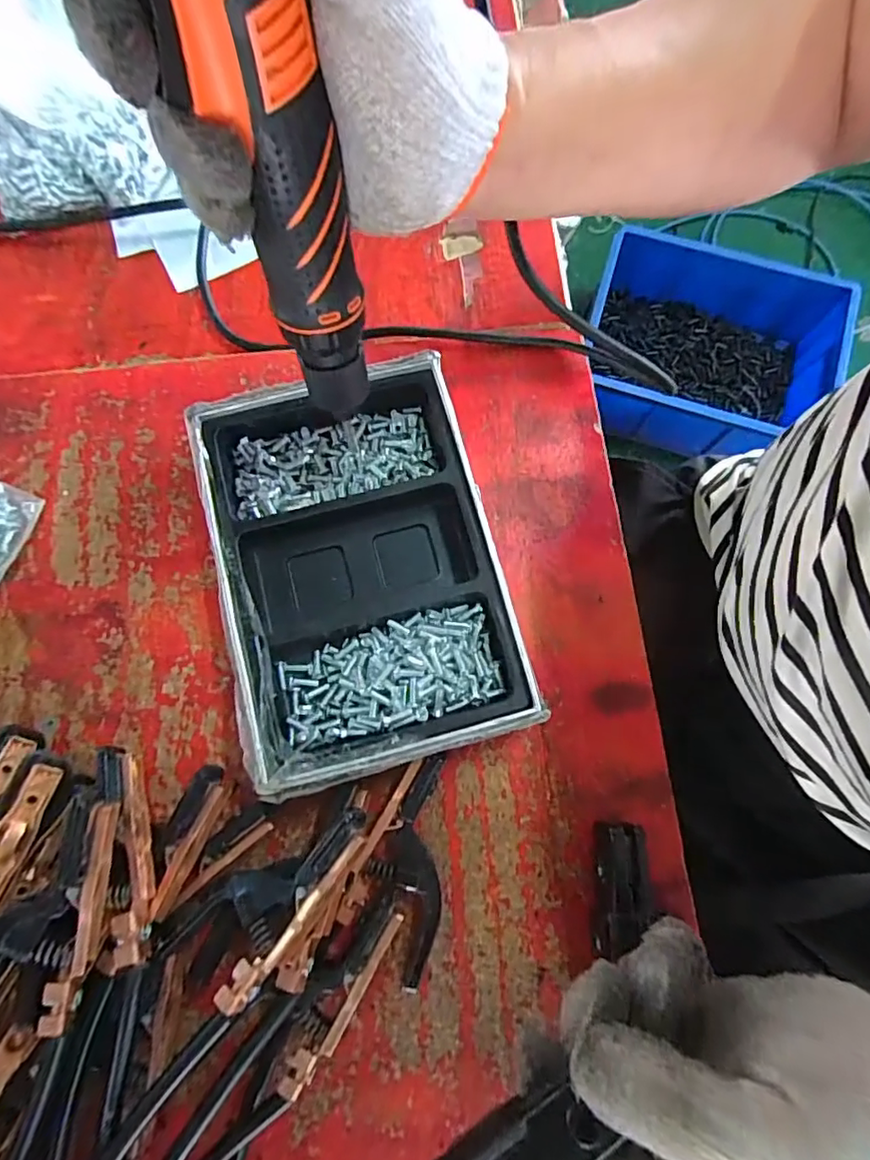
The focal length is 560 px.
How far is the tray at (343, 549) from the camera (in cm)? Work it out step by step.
Edges: (286, 386), (403, 765)
Actual size ≈ 23.3 cm
Apparent size = sqrt((403 - 286)^2 + (765 - 386)^2) = 397 px
Distance = focal length * actual size / apparent size = 560 * 23.3 / 397 = 32.9 cm
